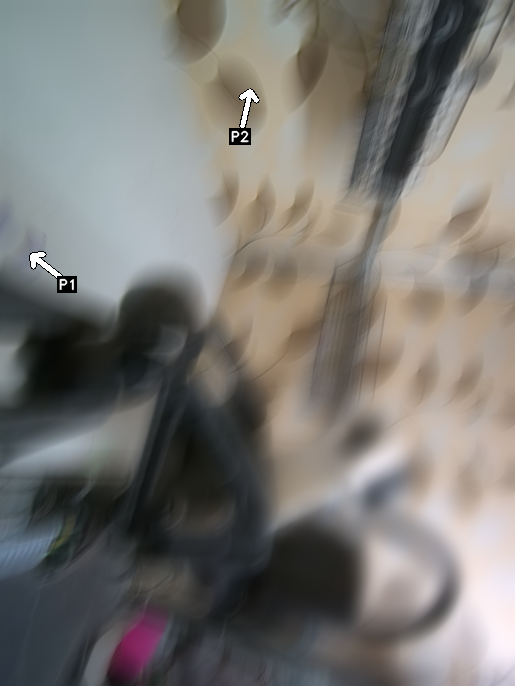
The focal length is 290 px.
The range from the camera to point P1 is 33.6 cm.
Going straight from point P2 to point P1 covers 52.8 cm.
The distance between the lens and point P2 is 60.7 cm.
